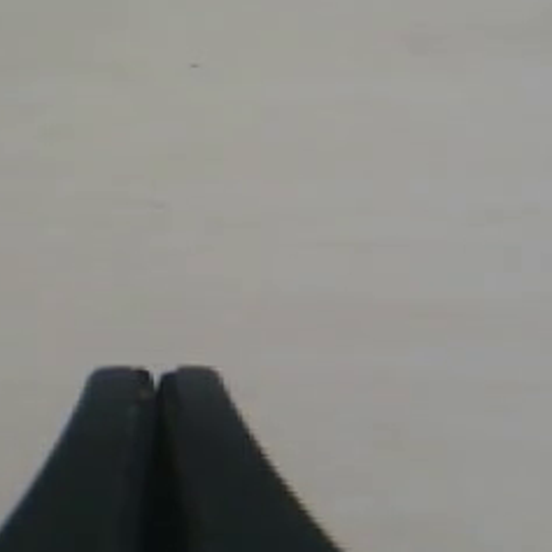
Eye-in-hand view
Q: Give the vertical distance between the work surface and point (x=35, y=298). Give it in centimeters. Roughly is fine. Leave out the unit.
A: 0
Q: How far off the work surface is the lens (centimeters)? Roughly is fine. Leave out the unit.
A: 27
